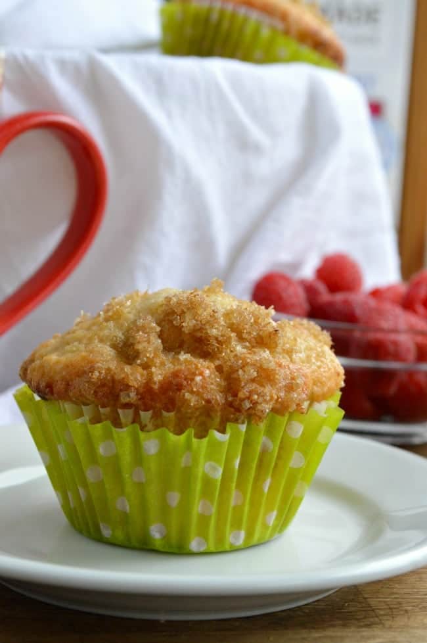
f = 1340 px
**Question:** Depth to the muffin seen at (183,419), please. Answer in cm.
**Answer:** Approx. 29.2 centimeters.

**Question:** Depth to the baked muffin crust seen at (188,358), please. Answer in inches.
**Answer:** Approx. 11.6 inches.

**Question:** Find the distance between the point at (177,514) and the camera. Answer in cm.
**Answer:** Approx. 29.8 centimeters.

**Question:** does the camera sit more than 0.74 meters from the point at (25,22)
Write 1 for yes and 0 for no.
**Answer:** 0

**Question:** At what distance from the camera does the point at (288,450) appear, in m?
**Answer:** Approx. 0.303 meters.

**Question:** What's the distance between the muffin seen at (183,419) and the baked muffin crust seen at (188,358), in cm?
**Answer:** Approx. 1.4 centimeters.

